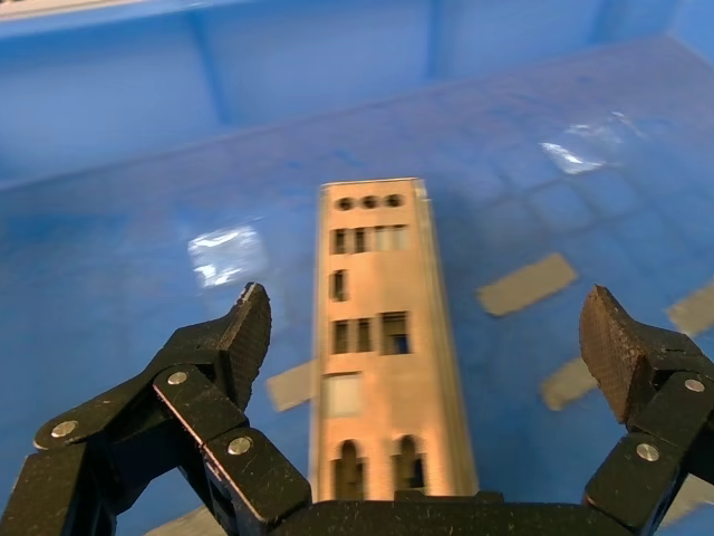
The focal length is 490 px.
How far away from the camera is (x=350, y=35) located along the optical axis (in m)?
0.287

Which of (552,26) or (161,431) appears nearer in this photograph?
(161,431)

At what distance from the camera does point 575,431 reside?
188mm

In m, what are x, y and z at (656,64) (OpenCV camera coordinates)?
(0.225, -0.154, 0.345)

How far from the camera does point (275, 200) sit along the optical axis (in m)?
0.277

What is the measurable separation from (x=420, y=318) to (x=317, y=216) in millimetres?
97

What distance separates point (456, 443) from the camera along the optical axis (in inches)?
6.62

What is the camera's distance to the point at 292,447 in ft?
0.629

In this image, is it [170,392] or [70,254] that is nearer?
[170,392]

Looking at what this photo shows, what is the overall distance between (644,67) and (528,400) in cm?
28.9

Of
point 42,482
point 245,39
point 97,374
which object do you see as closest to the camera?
point 42,482

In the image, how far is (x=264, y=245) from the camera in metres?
0.257

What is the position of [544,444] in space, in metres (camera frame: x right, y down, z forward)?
(0.075, 0.070, 0.186)

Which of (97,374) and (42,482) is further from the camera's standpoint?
(97,374)

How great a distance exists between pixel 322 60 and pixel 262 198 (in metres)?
0.091

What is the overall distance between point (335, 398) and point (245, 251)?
0.105 meters

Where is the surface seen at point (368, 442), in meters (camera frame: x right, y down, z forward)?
(0.004, 0.061, 0.168)

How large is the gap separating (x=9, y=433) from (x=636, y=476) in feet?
0.745

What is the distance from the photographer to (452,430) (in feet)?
0.556

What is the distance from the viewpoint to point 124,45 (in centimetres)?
25.3

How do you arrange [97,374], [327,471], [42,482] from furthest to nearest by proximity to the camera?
[97,374] > [327,471] > [42,482]

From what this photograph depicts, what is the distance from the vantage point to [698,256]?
0.780ft

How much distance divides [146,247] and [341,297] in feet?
0.374
